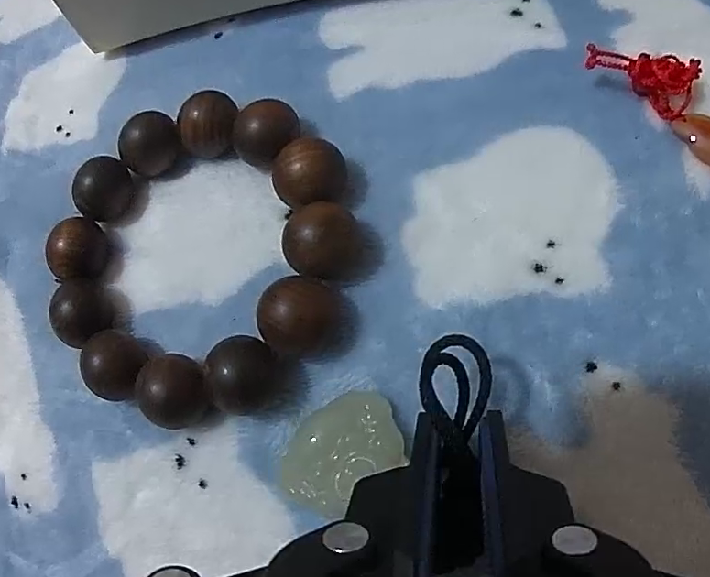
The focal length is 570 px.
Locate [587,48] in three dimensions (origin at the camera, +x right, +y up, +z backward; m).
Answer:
(0.066, 0.072, -0.146)

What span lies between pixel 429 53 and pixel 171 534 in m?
0.16

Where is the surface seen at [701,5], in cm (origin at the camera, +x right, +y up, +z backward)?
(11.9, 10.4, -15.7)

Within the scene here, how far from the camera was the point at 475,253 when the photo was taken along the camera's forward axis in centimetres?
14.3

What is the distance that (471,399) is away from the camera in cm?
13.5

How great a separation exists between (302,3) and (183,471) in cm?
15.2

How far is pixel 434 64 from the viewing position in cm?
16.2

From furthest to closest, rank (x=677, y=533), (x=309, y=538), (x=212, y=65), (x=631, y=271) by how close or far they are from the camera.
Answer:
(x=212, y=65) > (x=631, y=271) > (x=677, y=533) > (x=309, y=538)

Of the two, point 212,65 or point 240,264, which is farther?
point 212,65

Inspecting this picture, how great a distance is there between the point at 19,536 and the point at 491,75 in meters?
0.20

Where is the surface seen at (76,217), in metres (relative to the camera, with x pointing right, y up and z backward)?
(-0.083, 0.020, -0.152)

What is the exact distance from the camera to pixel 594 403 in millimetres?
127

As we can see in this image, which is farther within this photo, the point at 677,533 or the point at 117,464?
the point at 117,464

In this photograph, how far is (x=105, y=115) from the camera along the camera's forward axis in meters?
0.18

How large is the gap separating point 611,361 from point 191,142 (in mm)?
128

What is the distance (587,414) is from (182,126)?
0.13 m

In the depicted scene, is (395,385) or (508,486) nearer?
(508,486)

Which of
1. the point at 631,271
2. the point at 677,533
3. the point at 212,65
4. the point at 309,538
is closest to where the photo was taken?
the point at 309,538

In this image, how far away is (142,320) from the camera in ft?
0.50

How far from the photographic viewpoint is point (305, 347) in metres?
0.13

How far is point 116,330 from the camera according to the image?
153mm

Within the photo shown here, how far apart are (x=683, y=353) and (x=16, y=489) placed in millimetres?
196

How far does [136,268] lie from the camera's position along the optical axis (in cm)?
15.8
